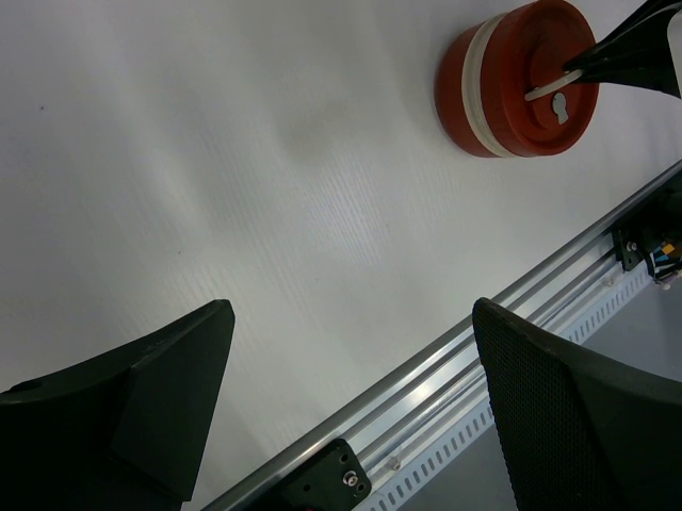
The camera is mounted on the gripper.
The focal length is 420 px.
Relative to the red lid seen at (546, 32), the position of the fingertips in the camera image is lower.
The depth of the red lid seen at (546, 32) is 30.3 centimeters.
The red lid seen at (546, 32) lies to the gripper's right.
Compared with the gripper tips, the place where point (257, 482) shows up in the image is lower.
